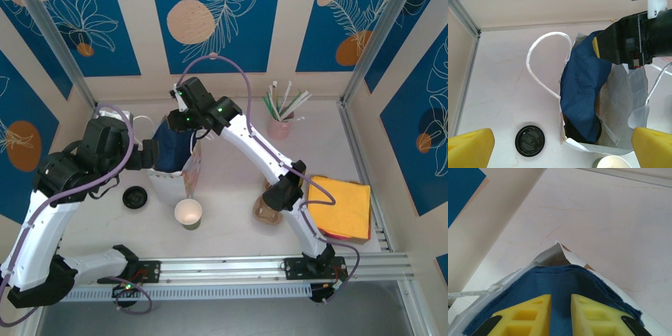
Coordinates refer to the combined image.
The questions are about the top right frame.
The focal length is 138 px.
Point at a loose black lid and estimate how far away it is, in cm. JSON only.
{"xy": [530, 140], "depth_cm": 42.9}
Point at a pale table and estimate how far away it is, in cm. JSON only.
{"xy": [500, 87], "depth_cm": 51.6}
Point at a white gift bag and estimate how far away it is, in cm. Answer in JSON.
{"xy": [623, 101], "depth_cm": 30.0}
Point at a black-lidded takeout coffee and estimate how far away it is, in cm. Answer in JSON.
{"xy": [598, 129], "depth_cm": 33.0}
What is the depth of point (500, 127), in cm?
45.5
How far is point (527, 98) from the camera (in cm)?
49.7
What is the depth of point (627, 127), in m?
0.251
